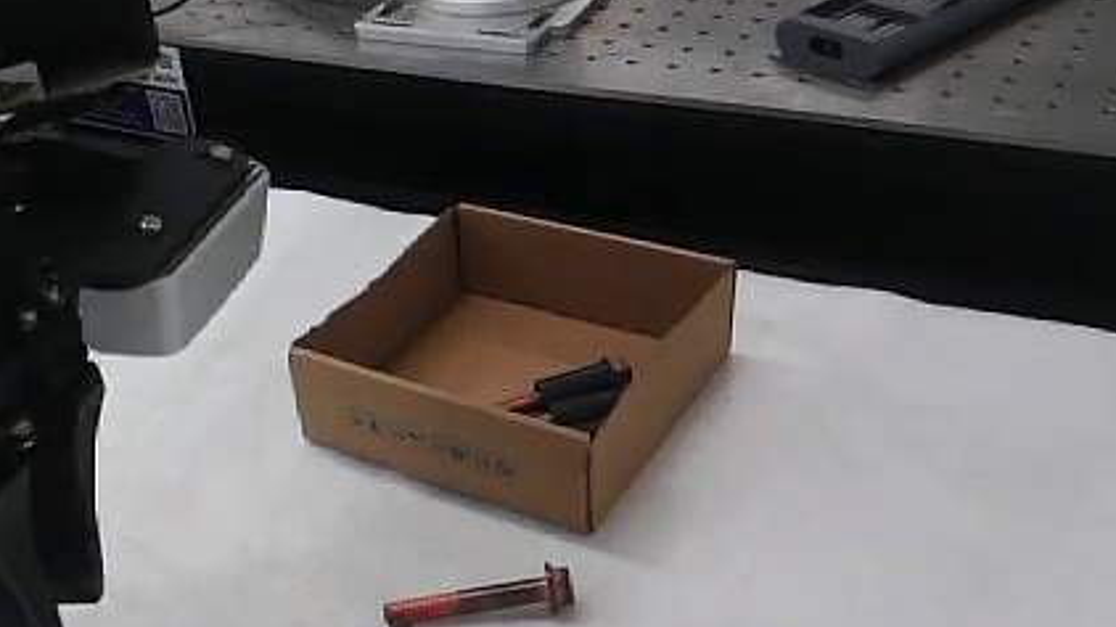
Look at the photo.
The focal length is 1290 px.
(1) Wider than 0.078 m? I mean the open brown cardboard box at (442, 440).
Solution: yes
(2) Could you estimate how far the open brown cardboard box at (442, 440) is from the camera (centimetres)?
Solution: 54.8 cm
